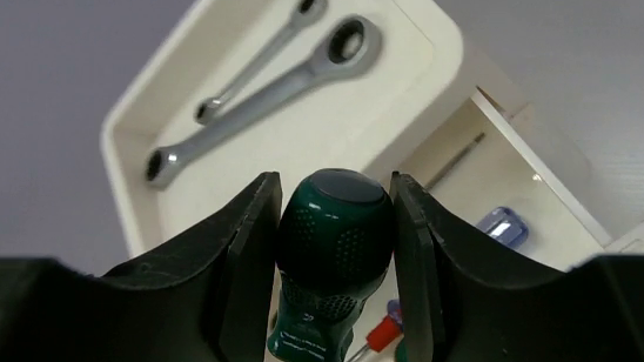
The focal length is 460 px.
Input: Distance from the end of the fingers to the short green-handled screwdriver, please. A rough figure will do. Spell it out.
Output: Three centimetres
